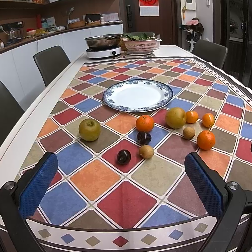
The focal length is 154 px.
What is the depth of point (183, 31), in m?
2.143
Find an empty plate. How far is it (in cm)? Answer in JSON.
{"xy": [138, 96], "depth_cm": 48.1}
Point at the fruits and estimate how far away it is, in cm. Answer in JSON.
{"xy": [145, 133], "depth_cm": 30.1}
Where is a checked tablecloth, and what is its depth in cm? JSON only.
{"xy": [98, 180], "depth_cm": 24.3}
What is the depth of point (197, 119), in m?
0.338
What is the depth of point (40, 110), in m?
0.469
